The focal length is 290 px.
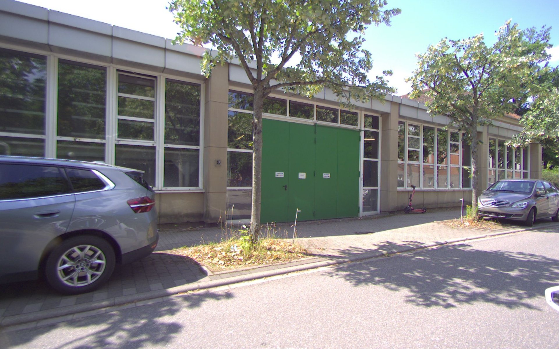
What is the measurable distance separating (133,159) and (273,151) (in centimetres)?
424

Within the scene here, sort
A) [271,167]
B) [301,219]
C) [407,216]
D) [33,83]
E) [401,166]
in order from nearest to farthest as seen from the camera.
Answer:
[33,83] → [271,167] → [301,219] → [407,216] → [401,166]

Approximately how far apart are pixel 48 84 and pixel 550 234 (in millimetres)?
13401

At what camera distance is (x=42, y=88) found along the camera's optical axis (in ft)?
21.3

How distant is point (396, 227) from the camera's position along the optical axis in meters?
8.84

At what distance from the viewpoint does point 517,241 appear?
6929 millimetres

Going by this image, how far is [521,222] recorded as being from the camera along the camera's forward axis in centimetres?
1006

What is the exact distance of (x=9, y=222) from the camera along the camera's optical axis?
10.5ft

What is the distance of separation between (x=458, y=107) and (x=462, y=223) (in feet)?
12.9

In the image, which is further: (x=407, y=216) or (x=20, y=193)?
(x=407, y=216)

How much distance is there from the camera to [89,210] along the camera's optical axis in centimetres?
363

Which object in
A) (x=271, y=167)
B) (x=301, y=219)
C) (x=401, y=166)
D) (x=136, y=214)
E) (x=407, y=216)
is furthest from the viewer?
(x=401, y=166)

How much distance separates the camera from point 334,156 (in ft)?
36.4

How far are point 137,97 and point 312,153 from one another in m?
5.93

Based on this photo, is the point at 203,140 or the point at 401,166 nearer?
the point at 203,140

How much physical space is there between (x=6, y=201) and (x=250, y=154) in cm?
342

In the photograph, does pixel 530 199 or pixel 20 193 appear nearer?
pixel 20 193

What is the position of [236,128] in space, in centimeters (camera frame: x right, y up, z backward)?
(-419, 431, -2685)

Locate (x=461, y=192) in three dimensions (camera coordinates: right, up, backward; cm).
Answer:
(980, -82, -1567)

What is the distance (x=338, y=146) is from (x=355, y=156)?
96 centimetres

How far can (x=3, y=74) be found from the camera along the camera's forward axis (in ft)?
21.3

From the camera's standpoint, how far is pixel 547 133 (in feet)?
43.4

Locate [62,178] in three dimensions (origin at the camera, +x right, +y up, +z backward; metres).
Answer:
(-2.84, -0.02, -3.71)
